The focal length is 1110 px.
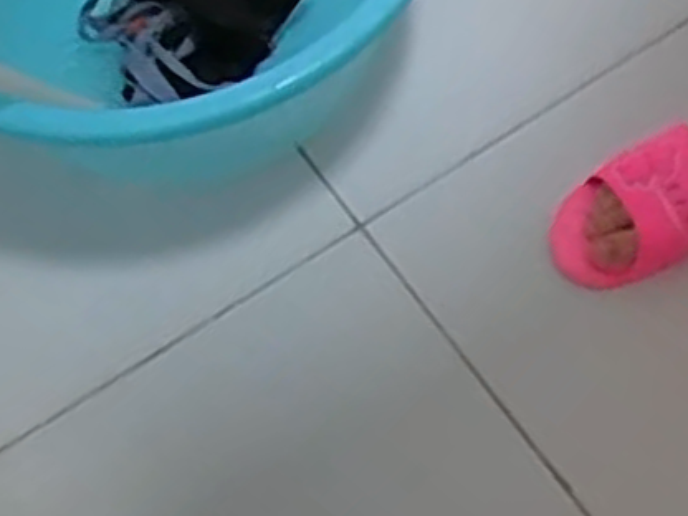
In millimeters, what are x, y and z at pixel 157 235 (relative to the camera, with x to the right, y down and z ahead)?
(-146, -18, 877)

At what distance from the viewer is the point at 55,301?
842mm

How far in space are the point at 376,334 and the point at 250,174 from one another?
0.163m

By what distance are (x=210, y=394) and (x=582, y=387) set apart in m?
0.278

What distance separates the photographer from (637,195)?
0.829m

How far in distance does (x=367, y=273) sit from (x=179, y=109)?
0.765ft

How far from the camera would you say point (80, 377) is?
2.686ft

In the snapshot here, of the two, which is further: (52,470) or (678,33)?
(678,33)

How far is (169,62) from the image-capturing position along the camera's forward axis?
901 millimetres

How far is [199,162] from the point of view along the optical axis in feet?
2.910

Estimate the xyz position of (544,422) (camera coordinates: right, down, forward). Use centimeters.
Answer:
(14.5, 11.9, 80.8)

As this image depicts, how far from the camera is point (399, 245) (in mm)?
881

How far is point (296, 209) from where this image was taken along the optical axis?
88.6 centimetres

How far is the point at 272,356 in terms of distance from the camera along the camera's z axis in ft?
2.837

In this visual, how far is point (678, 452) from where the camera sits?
783mm

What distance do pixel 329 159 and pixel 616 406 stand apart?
0.298 meters

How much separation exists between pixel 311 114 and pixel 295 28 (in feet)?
0.297

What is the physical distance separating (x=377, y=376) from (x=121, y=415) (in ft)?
0.652

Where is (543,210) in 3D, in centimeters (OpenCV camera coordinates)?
(16.5, -3.9, 92.0)

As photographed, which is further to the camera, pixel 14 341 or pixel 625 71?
pixel 625 71
